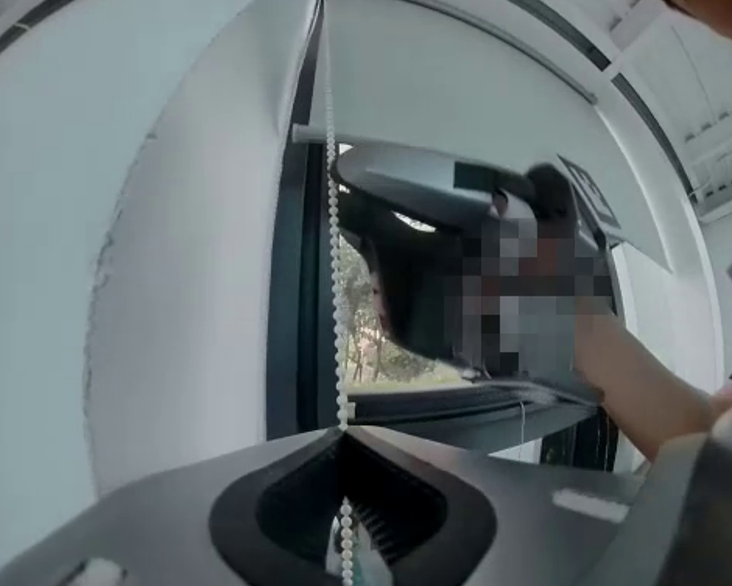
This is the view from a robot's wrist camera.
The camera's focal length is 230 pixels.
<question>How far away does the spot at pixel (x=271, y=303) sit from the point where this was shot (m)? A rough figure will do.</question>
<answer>0.25 metres</answer>
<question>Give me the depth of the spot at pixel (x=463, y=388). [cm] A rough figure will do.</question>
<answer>34 centimetres</answer>
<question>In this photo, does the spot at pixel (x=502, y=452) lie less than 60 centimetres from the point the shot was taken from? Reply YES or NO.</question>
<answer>YES</answer>
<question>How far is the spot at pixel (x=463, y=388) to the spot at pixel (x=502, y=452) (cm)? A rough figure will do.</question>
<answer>16 centimetres</answer>
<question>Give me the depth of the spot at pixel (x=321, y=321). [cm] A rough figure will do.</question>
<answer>30 centimetres</answer>
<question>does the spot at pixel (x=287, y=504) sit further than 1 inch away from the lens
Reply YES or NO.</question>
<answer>YES</answer>
